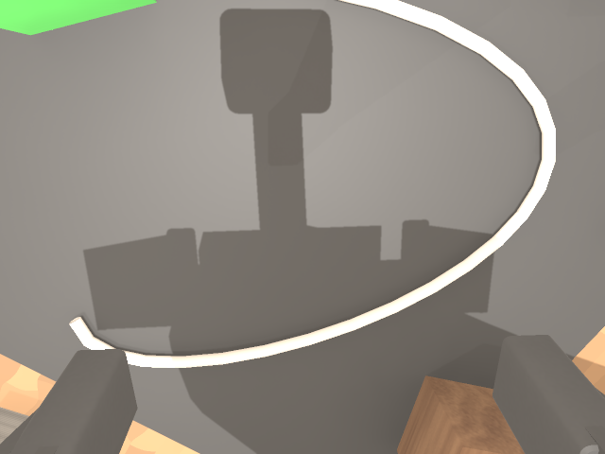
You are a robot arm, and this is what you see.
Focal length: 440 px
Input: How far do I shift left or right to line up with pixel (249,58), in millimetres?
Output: Left 16 mm.
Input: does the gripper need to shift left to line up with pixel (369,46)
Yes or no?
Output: No.
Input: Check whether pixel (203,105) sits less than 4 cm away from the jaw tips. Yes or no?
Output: No.
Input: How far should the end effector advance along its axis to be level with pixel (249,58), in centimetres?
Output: Approx. 8.0 cm.
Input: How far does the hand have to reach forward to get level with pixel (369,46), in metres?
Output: Approx. 0.081 m.
